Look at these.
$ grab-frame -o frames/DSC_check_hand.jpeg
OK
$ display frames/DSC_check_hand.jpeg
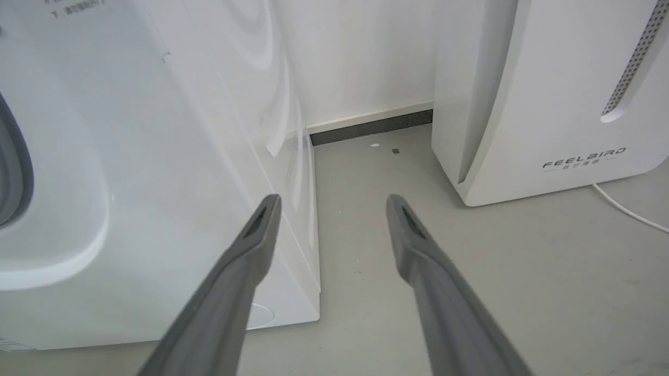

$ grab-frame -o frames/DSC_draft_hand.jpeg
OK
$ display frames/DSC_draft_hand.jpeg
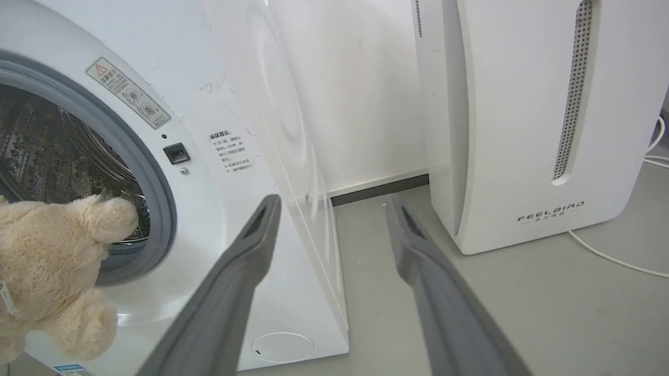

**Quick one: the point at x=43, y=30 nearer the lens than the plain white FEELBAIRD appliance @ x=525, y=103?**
Yes.

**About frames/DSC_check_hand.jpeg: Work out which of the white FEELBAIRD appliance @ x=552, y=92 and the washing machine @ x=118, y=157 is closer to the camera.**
The washing machine is closer.

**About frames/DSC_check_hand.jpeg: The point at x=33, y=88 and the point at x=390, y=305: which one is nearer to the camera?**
The nearer one is the point at x=33, y=88.

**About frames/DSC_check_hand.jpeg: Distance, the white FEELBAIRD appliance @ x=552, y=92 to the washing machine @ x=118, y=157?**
Just about 0.480 m.

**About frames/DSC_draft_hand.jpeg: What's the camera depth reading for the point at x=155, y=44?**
Approximately 0.224 m.

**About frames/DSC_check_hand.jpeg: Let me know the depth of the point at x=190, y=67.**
It's about 0.160 m away.

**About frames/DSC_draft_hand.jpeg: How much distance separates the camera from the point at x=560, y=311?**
Maybe 0.495 m.

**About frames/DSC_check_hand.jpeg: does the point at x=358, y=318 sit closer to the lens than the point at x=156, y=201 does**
No.

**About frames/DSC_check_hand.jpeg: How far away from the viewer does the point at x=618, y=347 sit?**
The depth is 0.333 m.

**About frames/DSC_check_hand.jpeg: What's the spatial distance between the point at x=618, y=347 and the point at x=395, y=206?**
Around 0.467 m, point to point.

